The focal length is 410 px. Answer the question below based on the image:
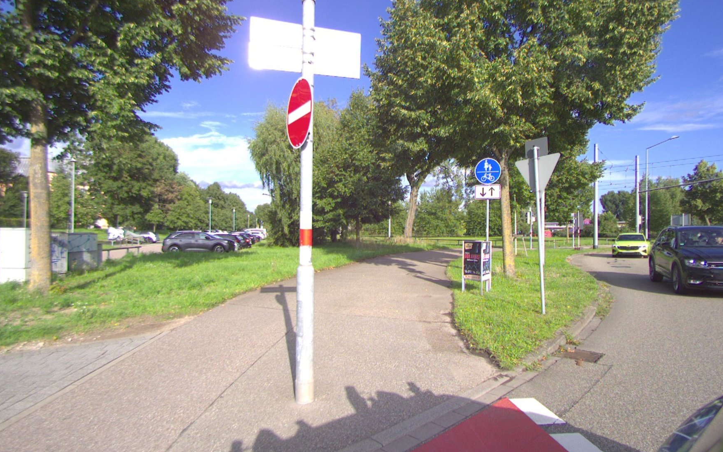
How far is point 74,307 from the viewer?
6.87 m

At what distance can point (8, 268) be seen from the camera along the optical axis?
404 inches

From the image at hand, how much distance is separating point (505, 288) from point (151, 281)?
885cm

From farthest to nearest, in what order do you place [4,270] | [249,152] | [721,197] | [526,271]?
1. [721,197]
2. [249,152]
3. [526,271]
4. [4,270]

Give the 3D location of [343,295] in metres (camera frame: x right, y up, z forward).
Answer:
(-0.39, -1.47, 9.05)

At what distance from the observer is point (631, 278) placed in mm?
12983

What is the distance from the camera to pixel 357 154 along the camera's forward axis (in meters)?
23.1

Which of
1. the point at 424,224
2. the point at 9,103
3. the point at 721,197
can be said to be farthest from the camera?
the point at 424,224

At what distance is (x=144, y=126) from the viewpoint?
856cm

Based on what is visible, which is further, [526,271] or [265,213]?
[265,213]

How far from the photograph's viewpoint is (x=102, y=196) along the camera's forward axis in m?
65.9

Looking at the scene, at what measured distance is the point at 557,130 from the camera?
1329 cm

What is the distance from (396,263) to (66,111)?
1191cm

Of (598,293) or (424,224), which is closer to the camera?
(598,293)

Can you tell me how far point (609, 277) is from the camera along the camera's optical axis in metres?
13.4

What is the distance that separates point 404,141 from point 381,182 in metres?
12.9

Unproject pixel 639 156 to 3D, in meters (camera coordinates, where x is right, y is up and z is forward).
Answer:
(26.27, 6.30, 39.10)

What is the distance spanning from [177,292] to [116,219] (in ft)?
230

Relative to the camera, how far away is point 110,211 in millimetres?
64103

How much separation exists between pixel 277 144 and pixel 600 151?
86.8 ft

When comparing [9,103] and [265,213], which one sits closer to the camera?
[9,103]

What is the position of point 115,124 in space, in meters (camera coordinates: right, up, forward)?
(-4.62, 1.84, 7.67)

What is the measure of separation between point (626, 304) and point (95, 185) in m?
77.8
